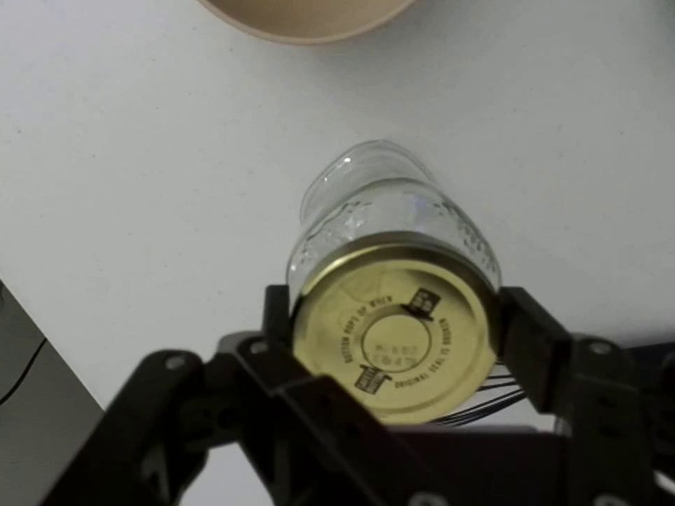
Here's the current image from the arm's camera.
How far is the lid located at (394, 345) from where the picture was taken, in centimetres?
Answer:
16.1 centimetres
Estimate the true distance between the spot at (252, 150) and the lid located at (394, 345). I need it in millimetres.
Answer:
205 millimetres
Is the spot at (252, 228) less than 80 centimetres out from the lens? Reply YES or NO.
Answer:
YES
